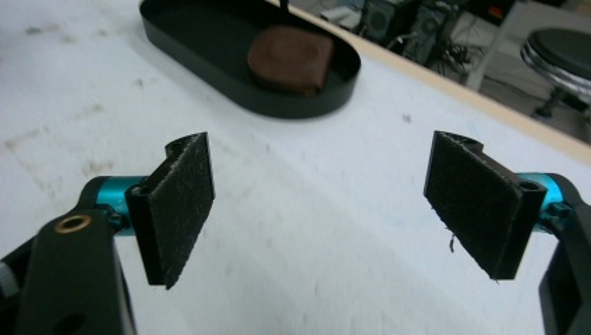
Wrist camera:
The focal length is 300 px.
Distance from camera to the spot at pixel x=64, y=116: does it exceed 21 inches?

no

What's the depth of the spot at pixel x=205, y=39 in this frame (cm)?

Its depth is about 37.7 centimeters.

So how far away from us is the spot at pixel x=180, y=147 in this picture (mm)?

It's about 95 millimeters away.

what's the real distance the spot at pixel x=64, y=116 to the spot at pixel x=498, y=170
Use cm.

I get 32.0 centimeters.

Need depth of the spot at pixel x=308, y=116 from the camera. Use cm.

Maybe 28.9 centimeters.

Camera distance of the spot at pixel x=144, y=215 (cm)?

Close to 7.1 centimeters.

